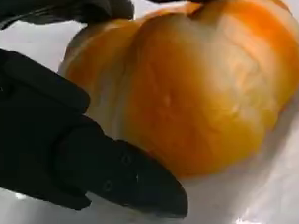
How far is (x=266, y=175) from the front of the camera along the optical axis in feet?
0.476

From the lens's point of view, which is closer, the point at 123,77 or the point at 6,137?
the point at 6,137

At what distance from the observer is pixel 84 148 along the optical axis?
0.324ft

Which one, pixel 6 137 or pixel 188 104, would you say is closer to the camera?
pixel 6 137

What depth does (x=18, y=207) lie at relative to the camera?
0.548ft

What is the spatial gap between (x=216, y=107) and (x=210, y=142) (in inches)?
0.46

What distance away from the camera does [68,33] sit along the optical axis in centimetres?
24.0

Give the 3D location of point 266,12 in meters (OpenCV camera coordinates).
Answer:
(0.045, -0.039, 0.145)

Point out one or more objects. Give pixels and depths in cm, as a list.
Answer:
- bread (189, 85): 12.7 cm

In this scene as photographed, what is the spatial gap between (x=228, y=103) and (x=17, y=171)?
70mm

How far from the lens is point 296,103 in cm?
16.1

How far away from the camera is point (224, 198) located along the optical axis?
0.472 feet

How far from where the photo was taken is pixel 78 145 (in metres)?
0.098

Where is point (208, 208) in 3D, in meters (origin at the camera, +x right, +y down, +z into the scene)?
(0.022, 0.035, 0.144)

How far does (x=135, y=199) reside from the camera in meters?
0.111

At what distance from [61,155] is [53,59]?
0.142 meters
